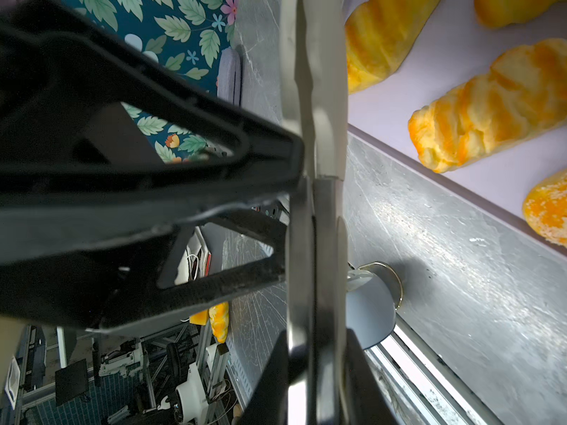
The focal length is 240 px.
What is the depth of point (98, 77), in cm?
6.6
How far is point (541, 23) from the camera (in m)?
0.181
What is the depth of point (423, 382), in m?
0.272
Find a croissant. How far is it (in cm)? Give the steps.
Position in the image: (515, 102)
Opposite edges: (486, 73), (515, 144)
Apparent size = sqrt((515 - 486)**2 + (144 - 73)**2) = 77 px
True size ~ 5.4 cm
Depth = focal length * true size / apparent size = 240 * 5.4 / 77 = 16.8 cm
